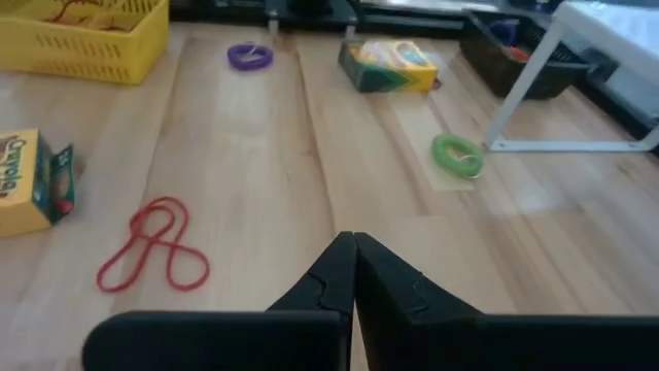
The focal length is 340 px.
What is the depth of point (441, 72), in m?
0.44
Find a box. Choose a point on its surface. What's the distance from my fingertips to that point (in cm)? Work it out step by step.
Where the fingertips would meet: pixel (359, 244), depth ~ 10.9 cm
Box: pixel (387, 66), depth ~ 37.2 cm
Forward = object depth - fingertip depth = 37.2 - 10.9 = 26.3 cm
Right of the fingertips ~ 5.8 cm
Down from the fingertips ~ -15.4 cm
Total distance = sqrt(forward**2 + right**2 + down**2) = sqrt(26.3**2 + 5.8**2 + (-15.4)**2) = 31.0 cm
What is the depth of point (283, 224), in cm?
24.3
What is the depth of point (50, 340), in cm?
17.3
